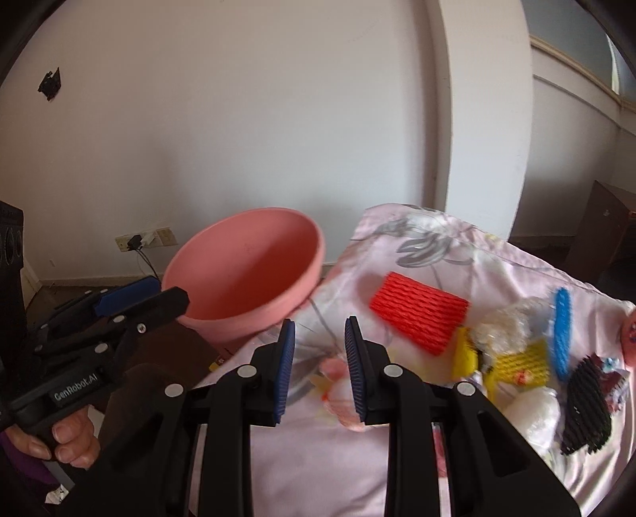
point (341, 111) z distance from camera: 580 mm
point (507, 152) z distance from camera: 475 mm
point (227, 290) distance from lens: 412 mm
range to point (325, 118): 596 mm
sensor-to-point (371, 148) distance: 644 mm
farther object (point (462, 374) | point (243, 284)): point (243, 284)
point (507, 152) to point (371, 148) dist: 405 mm
